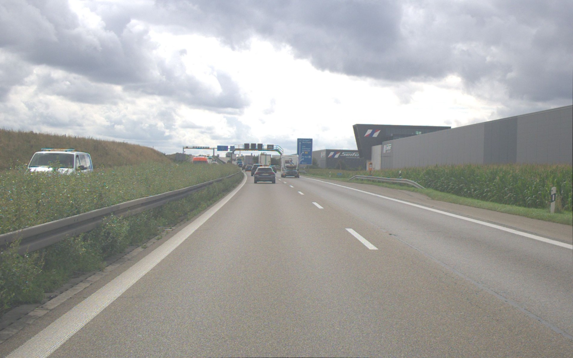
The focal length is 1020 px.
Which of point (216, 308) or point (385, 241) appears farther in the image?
point (385, 241)

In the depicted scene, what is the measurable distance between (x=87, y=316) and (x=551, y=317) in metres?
4.78

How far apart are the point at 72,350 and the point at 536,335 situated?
4168 millimetres

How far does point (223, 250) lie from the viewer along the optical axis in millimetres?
18539

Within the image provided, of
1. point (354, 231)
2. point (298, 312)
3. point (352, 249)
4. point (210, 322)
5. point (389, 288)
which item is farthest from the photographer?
point (354, 231)

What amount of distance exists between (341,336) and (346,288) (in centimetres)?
356

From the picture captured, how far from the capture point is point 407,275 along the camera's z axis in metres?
14.4

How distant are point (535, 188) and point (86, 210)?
1472 inches

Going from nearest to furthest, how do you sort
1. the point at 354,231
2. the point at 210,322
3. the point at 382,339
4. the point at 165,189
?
1. the point at 382,339
2. the point at 210,322
3. the point at 354,231
4. the point at 165,189

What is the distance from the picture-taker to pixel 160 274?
1443 cm

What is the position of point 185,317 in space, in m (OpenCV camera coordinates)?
(-1.00, 1.43, 10.35)

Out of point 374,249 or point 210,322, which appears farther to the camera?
point 374,249

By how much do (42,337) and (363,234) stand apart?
14.3 metres

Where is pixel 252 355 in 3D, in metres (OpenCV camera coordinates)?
(-0.26, 1.46, 8.30)

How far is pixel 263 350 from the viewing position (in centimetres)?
861

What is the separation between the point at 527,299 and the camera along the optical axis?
12.0 meters

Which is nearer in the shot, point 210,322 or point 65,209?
point 210,322

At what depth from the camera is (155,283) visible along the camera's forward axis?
1336 centimetres

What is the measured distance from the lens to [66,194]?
14080mm

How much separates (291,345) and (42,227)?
4761 millimetres

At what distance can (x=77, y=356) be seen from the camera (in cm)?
833

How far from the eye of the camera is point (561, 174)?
157 ft

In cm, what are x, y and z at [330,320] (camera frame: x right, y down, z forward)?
(46, 145, 1028)
